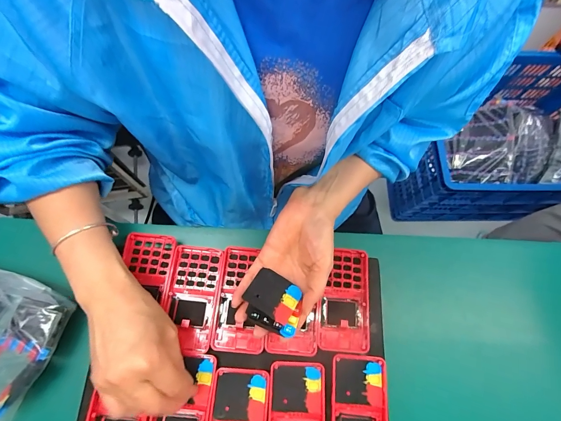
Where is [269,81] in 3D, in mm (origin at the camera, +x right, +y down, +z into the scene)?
(-10, -114, 263)

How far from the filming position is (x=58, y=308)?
0.33m

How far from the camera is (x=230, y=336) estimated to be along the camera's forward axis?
1.167 ft

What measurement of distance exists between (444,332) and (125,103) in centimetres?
112.9

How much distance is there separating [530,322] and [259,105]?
40.19 inches

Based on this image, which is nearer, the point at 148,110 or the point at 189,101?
the point at 189,101

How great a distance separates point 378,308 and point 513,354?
29.38 inches

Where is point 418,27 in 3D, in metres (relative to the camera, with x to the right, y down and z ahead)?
(0.095, -0.127, 0.206)

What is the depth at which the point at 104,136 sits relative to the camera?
36.8cm

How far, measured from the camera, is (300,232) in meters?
0.34

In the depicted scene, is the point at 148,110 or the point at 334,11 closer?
the point at 334,11

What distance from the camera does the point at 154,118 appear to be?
31.8cm

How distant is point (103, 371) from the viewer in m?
0.26

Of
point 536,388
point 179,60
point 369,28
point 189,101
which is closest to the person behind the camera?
point 369,28

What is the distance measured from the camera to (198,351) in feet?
1.14

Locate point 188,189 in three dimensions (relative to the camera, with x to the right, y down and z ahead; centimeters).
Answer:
(-13.6, -3.1, 44.0)

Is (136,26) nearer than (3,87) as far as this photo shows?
Yes

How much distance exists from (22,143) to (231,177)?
8.38 inches

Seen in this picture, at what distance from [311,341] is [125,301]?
8.16 inches

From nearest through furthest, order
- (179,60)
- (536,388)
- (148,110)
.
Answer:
(179,60) → (148,110) → (536,388)

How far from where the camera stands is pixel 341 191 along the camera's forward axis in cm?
36.2

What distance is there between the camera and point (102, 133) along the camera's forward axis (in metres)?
0.36
